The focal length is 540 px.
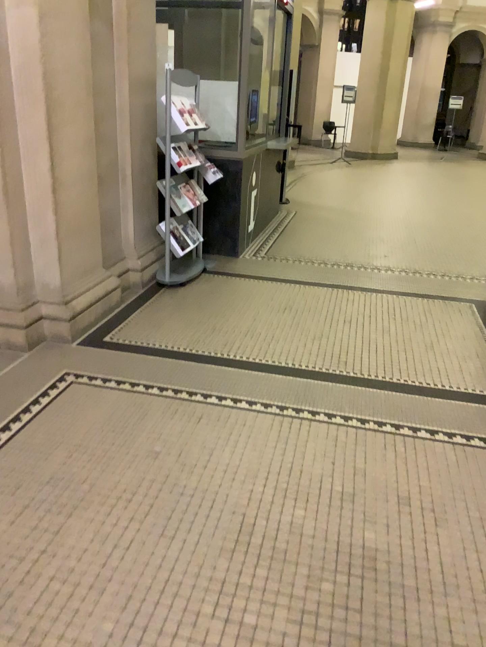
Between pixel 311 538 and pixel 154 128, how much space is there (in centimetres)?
341

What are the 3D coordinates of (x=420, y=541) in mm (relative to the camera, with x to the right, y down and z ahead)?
(636, 803, 1918)

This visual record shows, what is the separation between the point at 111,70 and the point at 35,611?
3.18m

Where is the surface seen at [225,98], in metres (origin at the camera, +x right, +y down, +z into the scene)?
(-0.15, -2.01, 4.95)

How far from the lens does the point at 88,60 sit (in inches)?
127

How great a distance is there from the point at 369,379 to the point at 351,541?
125 cm

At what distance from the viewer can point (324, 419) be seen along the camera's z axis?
263cm

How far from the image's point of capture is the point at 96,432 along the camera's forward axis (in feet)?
8.03

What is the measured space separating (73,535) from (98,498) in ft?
0.66

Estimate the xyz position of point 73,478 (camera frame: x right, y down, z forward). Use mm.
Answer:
(-675, 647, 2150)

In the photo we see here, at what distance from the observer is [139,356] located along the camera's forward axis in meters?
3.17

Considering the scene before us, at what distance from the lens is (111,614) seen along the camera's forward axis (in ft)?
5.24

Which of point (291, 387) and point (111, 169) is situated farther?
point (111, 169)

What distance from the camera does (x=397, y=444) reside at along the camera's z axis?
2.44 m

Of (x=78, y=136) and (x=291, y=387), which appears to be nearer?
(x=291, y=387)

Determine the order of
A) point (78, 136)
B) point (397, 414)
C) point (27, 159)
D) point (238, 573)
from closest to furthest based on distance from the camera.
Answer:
1. point (238, 573)
2. point (397, 414)
3. point (27, 159)
4. point (78, 136)

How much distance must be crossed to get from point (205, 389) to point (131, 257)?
1.75m

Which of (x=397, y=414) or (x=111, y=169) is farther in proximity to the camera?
(x=111, y=169)

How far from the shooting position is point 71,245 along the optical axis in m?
3.27

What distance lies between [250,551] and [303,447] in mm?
660

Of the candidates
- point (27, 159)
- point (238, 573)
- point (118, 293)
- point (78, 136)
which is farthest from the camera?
point (118, 293)

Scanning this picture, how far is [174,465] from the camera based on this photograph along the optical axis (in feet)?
7.42

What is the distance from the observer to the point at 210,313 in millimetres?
3850
